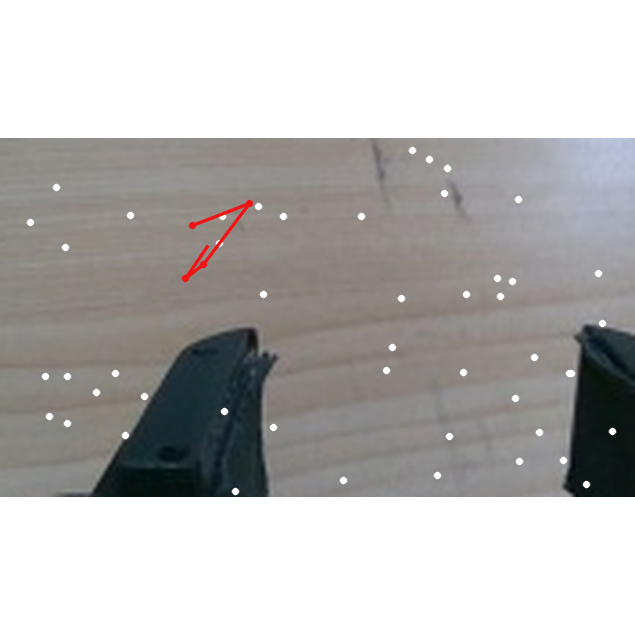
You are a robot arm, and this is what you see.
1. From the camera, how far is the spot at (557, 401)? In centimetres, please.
18.5
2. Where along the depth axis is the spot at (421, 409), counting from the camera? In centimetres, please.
18.2
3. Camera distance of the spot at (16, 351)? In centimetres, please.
18.8
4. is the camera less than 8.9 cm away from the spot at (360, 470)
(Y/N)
N.
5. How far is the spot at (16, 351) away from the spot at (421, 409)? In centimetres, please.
9.8
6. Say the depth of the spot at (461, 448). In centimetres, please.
17.6
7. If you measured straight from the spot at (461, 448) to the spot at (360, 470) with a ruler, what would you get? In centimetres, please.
2.4
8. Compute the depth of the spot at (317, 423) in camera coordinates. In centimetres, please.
17.9
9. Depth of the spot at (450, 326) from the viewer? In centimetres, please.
19.7
